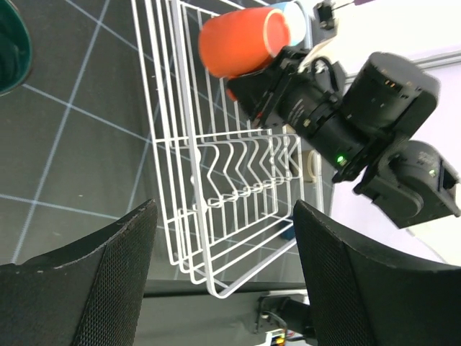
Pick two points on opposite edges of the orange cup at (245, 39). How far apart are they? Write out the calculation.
Real size ≈ 11.8 cm
Opposite edges: (200, 55), (287, 26)
Apparent size = √((287 - 200)² + (55 - 26)²) = 92 px
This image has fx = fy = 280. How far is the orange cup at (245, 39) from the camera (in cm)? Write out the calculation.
Distance = focal length · real size / apparent size = 280 · 11.8 / 92 = 35.9 cm
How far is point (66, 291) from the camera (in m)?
0.07
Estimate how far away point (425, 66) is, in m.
0.86
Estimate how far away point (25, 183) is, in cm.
27.6
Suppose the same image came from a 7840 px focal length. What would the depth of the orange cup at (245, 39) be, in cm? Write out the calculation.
Distance = focal length · real size / apparent size = 7840 · 11.8 / 92 = 1005.6 cm
